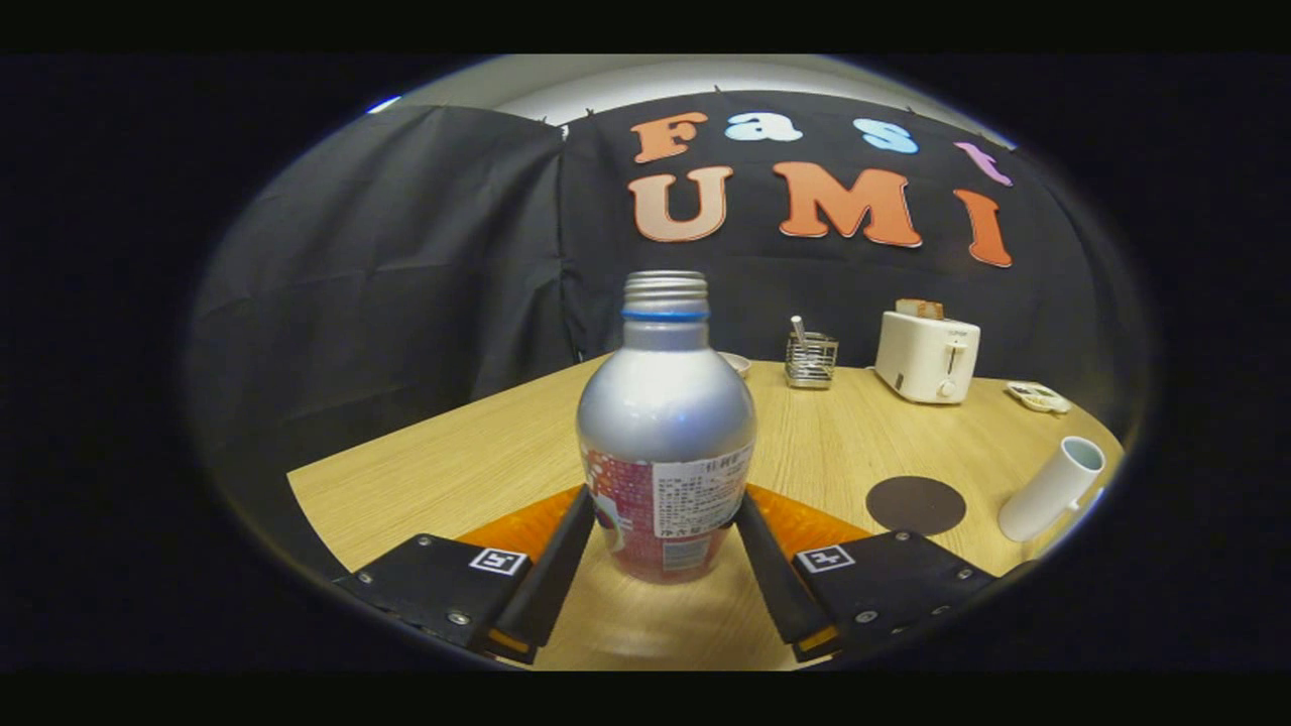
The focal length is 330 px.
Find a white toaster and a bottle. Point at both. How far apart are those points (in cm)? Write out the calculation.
White toaster: pixel (927, 356), depth ~ 37.2 cm
Bottle: pixel (665, 434), depth ~ 10.2 cm
Gap across the image ~ 41.5 cm
Depth gap = 37.2 - 10.2 = 27.0 cm
Total distance = sqrt(gap across the image**2 + depth gap**2) = sqrt(41.5**2 + 27.0**2) = 49.5 cm
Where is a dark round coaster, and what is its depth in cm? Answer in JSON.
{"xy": [916, 505], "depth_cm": 18.5}
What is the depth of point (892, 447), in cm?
29.4
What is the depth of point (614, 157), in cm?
79.5
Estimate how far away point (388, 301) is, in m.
0.597
